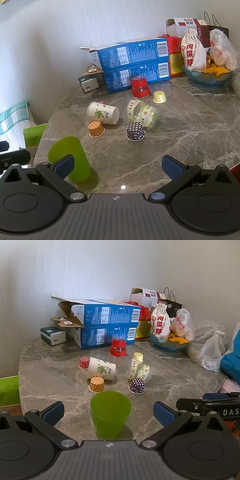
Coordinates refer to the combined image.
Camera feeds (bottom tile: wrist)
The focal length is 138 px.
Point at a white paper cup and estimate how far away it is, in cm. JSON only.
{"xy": [101, 370], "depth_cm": 38.6}
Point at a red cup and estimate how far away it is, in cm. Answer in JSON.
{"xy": [117, 347], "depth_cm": 54.0}
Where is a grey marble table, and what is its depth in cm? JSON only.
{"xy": [49, 373], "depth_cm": 42.9}
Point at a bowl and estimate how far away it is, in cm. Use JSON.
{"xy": [168, 344], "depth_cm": 60.9}
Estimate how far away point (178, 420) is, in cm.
7.9
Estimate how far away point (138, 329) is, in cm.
73.7
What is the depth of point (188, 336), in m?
0.60
